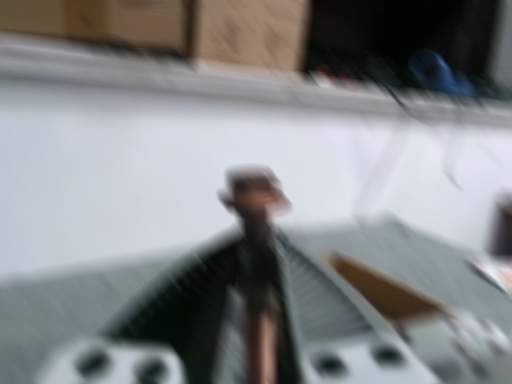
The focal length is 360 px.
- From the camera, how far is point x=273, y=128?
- 59.5 cm
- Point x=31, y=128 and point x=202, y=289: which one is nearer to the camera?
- Point x=202, y=289
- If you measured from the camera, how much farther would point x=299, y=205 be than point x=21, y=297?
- 28.2 cm
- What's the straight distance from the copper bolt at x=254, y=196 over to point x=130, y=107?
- 39.3 cm
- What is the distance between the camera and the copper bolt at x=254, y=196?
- 11.4 cm
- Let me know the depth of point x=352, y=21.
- 79.6 cm
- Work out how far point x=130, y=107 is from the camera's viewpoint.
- 45.6 cm
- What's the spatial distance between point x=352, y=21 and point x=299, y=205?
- 44.2 cm
